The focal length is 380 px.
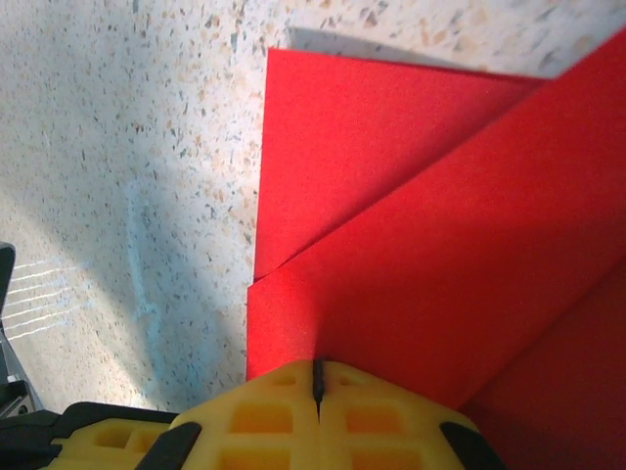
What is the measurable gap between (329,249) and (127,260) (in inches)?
4.84

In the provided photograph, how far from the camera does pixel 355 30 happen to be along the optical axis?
7.1 cm

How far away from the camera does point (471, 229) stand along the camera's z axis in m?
0.059

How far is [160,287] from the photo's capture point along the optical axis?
150mm

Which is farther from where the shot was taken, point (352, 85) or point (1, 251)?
point (1, 251)

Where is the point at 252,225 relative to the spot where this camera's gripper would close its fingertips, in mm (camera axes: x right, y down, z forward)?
(-18, -38, 11)

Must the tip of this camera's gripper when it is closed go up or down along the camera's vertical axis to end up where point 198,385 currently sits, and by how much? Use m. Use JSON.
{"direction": "down", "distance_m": 0.021}

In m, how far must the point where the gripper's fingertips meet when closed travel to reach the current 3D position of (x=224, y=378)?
0.051

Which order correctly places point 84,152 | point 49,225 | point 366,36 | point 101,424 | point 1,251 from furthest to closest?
point 49,225
point 84,152
point 101,424
point 1,251
point 366,36

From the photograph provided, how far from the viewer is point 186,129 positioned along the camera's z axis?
0.116m

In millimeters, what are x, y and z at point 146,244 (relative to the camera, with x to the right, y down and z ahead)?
(-67, 2, 152)

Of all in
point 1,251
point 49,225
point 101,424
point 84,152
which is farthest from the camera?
point 49,225

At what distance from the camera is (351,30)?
2.82 inches

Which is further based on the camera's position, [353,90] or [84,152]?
[84,152]

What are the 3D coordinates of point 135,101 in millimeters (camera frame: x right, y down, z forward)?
(-64, -49, 135)

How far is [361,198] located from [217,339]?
8.0 centimetres

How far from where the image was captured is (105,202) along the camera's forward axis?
0.569 ft

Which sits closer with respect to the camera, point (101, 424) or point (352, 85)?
point (352, 85)

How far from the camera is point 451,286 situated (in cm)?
6.4

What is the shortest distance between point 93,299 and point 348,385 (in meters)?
0.192

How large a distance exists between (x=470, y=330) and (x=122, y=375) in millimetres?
202

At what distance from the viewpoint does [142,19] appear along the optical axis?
0.121 m

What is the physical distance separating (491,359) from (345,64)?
58 mm

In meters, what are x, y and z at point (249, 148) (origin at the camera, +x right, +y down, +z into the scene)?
(-0.017, -0.023, 0.098)

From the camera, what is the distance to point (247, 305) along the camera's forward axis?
0.109 metres

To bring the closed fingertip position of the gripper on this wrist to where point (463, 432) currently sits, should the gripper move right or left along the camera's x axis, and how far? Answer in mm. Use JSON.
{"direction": "right", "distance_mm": 22}

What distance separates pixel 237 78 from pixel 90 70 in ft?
0.326
